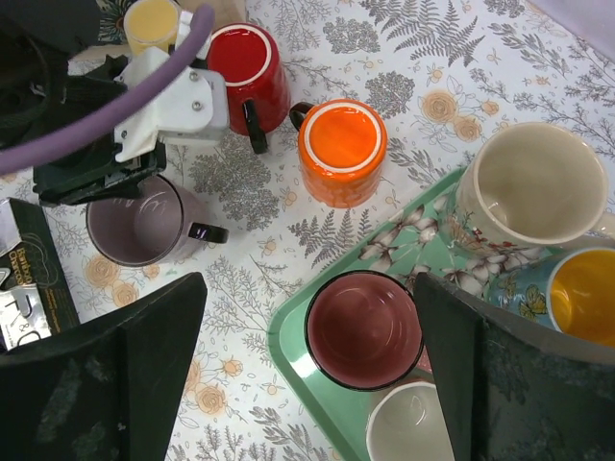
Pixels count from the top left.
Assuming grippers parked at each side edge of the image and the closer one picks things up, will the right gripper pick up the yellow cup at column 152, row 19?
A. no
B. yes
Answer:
A. no
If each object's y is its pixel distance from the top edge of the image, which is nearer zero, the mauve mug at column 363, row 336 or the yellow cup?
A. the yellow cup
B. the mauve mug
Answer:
A. the yellow cup
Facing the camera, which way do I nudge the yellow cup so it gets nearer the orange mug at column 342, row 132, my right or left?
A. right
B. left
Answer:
B. left
